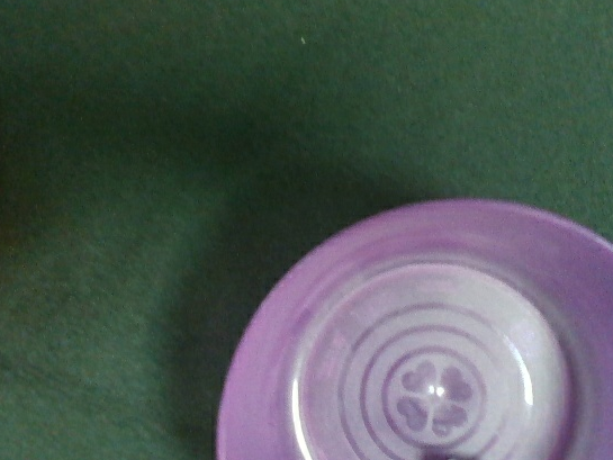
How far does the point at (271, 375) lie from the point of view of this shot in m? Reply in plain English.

Looking through the camera, the point at (271, 375) is about 0.201 m away.

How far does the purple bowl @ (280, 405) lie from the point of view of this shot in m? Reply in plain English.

Looking through the camera, the purple bowl @ (280, 405) is about 0.201 m away.

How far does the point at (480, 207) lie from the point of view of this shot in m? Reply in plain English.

Looking through the camera, the point at (480, 207) is about 0.173 m away.

